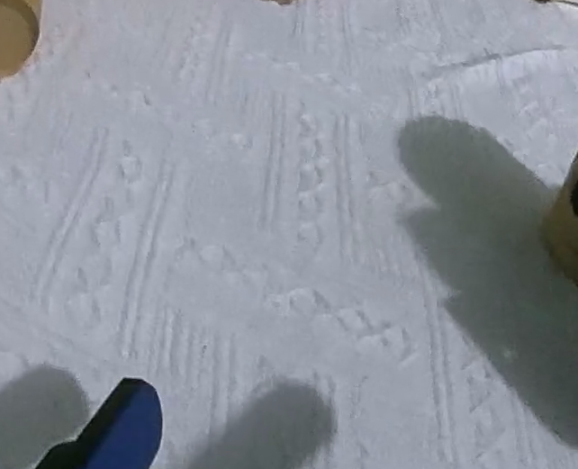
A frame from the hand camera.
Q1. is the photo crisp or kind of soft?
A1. a bit soft and grainy

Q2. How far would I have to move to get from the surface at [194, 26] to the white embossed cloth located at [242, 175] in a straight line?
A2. 12.3 centimeters

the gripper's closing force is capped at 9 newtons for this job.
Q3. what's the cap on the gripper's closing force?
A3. 9 newtons

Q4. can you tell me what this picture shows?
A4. a pale textured cloth with raised line and braid-like patterns fills the view, with dark shadows across it, a blue and black tip at the bottom left and tan objects partly visible at the edges.

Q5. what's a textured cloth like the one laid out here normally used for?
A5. covering a surface

